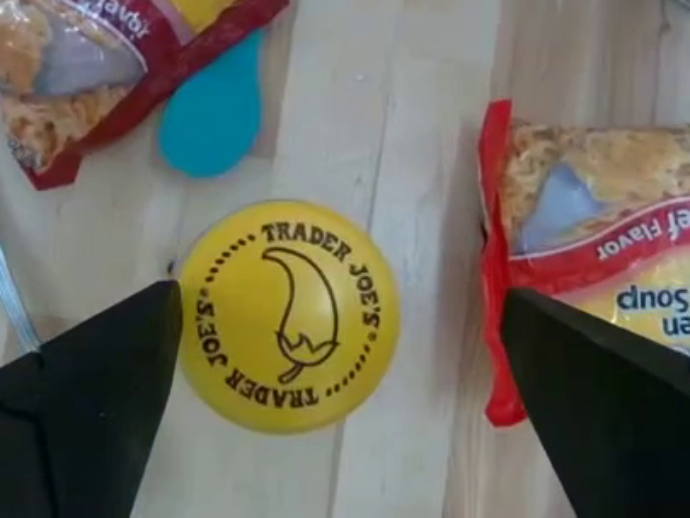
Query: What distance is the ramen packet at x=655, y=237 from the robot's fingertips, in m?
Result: 0.142 m.
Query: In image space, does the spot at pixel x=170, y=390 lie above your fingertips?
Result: No.
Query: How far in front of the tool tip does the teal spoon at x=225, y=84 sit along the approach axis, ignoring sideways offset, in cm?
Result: 12.7 cm.
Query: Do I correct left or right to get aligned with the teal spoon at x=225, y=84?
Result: Left.
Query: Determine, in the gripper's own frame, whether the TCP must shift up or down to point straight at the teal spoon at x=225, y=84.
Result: Up.
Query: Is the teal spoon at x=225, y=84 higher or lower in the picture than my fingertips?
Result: Higher.
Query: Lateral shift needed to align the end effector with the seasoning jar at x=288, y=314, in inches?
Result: Left 0.5 in.
